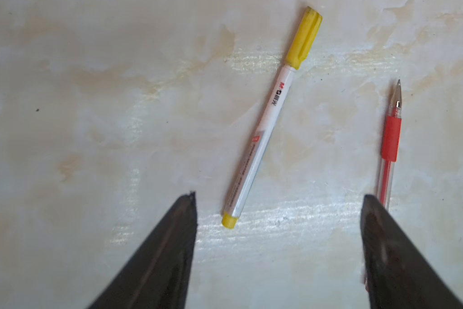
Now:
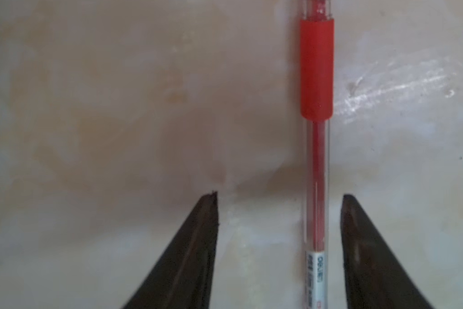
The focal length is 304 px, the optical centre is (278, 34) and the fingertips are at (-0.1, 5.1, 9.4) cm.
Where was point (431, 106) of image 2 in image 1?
[431, 168]
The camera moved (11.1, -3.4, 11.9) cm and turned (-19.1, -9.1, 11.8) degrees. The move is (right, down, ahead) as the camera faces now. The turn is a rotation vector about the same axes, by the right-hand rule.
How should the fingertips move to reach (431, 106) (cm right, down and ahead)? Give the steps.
In image 1: (431, 168)
Lens distortion: small, but non-square pixels can throw off triangulation
Depth by eye: about 10.7 cm
Right of the camera: about 5.4 cm
Down from the camera: about 2.3 cm
From the fingertips = (right, down, depth) - fingertips = (5.4, 2.3, 10.7) - (-0.1, 5.1, 9.4) = (5.5, -2.8, 1.3) cm
Between the fingers? no
